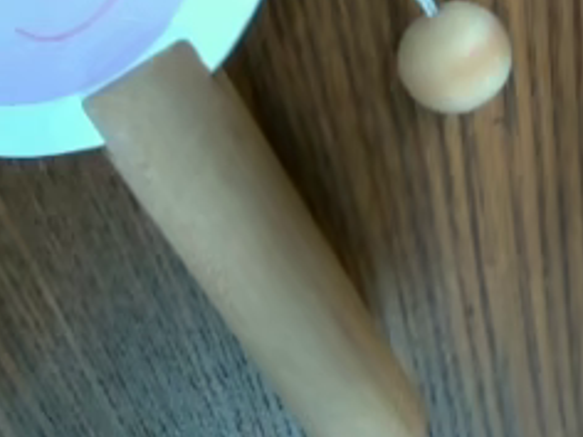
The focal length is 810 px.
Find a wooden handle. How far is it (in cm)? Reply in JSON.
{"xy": [186, 141], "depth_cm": 8.1}
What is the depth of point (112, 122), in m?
0.080
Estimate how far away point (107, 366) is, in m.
0.110
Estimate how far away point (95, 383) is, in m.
0.110
